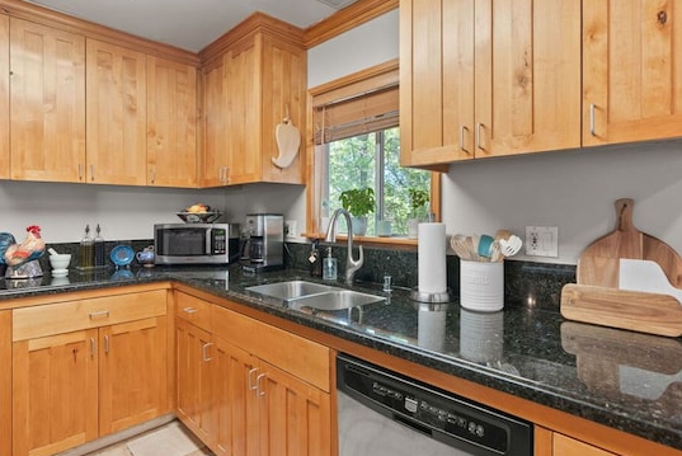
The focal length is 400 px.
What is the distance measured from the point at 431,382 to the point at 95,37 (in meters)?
2.74

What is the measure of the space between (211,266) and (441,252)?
1756 mm

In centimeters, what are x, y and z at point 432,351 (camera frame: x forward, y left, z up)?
(105, -24, -32)

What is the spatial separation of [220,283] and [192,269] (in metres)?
0.68

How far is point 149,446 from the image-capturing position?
7.50 feet

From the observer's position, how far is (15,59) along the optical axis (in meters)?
2.25

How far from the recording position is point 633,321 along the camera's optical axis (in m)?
1.19

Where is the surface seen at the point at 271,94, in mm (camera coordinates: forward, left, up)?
(2414, 416, 804)

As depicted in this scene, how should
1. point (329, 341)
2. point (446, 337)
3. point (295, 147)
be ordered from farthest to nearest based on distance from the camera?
1. point (295, 147)
2. point (329, 341)
3. point (446, 337)

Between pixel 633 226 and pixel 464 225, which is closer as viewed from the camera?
pixel 633 226

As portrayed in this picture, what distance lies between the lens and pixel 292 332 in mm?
1527

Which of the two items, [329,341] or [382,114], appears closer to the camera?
[329,341]

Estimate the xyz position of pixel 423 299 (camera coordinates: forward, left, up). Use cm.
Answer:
(161, -33, -28)

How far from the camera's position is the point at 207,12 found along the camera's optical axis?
2.28 metres

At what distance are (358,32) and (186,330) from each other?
191cm

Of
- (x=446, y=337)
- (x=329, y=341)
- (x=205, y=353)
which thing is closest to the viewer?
(x=446, y=337)

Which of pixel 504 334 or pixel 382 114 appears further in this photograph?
pixel 382 114

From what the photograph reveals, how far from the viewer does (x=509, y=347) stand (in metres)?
1.08

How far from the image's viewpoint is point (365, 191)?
215cm

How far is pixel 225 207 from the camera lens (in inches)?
133

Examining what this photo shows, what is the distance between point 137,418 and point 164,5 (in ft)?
7.46

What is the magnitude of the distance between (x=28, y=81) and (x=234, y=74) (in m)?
1.10

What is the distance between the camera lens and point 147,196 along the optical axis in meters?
3.05
